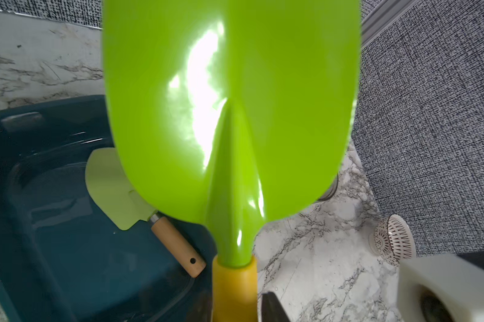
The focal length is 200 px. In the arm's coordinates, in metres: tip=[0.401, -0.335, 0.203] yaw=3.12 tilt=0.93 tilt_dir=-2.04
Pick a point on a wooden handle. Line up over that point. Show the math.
Wooden handle: pixel (183, 251)
Where the gripper would land: (233, 301)
Gap right in the image ≈ 0.022 m, after correcting for the viewing angle (in raw pixels, the point is left of the landing spot)
Gap up in the image ≈ 0.027 m
Image right, in the arm's axes = (cos(yaw), sin(yaw)) = (cos(3.12), sin(3.12)) = (-1.000, 0.022)
Image up, in the arm's axes = (-sin(yaw), cos(yaw)) = (-0.022, -1.000)
Move = gap right × image right + gap up × image up = 0.022 × (-1.000, 0.022) + 0.027 × (-0.022, -1.000) = (-0.023, -0.027) m
New position = tip + move = (0.401, -0.335) + (-0.023, -0.027) = (0.378, -0.362) m
Length of the move = √((-0.023)² + (-0.027)²) = 0.035 m
Lined up already (within 0.02 m)? 0.035 ≥ 0.02, so no
